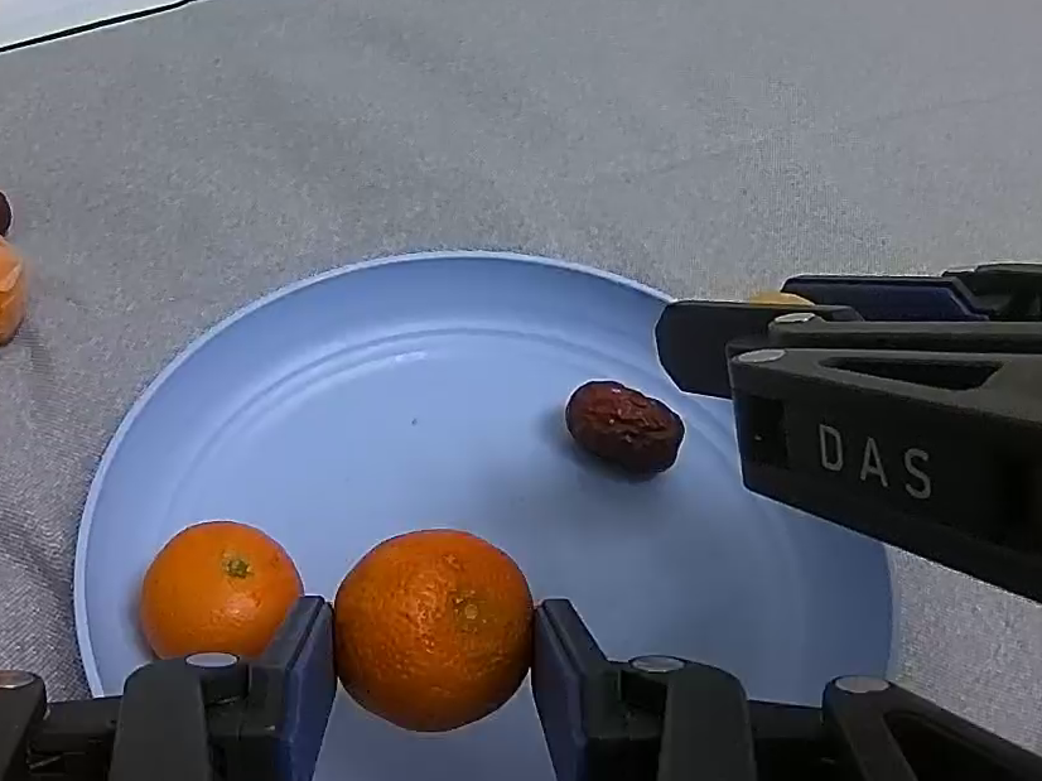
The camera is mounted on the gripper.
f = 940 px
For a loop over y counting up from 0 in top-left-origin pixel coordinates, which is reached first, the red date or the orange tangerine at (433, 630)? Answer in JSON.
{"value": "the red date"}
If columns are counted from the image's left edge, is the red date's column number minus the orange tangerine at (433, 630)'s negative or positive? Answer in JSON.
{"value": "positive"}
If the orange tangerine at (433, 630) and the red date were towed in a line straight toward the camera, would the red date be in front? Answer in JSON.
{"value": "no"}
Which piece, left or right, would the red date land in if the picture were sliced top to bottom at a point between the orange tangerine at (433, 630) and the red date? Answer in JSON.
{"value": "right"}
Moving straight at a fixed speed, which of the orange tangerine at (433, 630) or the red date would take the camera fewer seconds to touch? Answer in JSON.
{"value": "the orange tangerine"}
